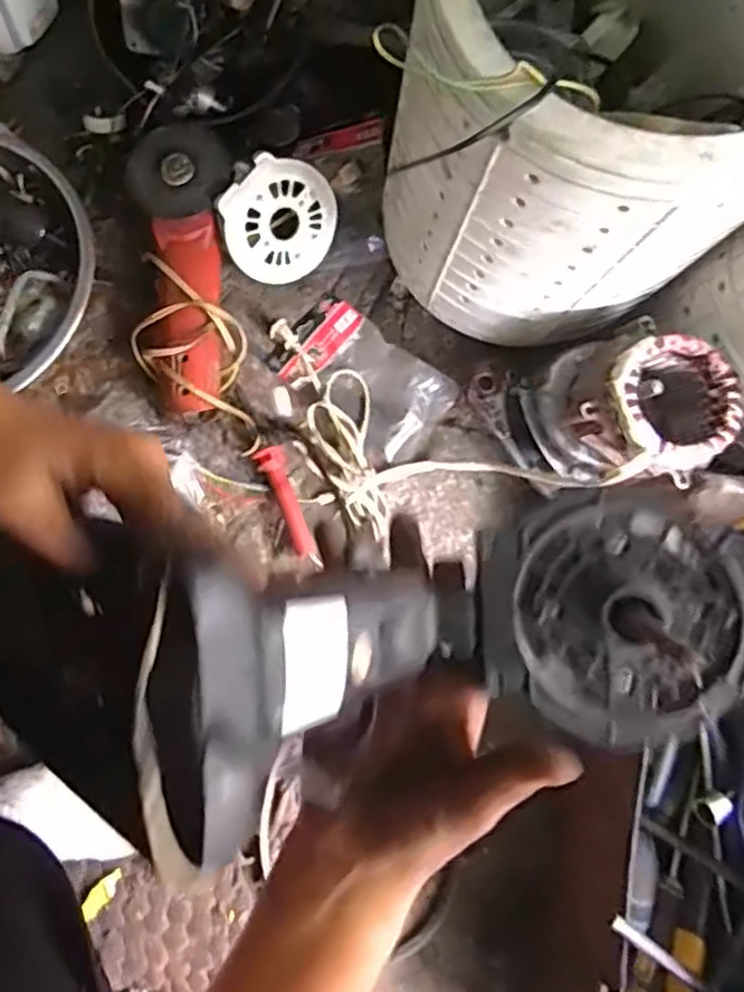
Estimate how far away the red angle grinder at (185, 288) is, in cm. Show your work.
Opposite edges: (177, 123), (177, 417)
True span ≈ 28.7 cm
Apparent span = 417 − 123 = 294 px
Focal length ≈ 720 px
Distance = focal length × true span ÷ apparent span = 720 × 28.7 ÷ 294 = 70.3 cm
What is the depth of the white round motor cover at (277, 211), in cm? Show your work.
Opposite edges: (272, 154), (272, 286)
True span ≈ 13.2 cm
Apparent span = 286 − 154 = 132 px
Distance = focal length × true span ÷ apparent span = 720 × 13.2 ÷ 132 = 72.0 cm
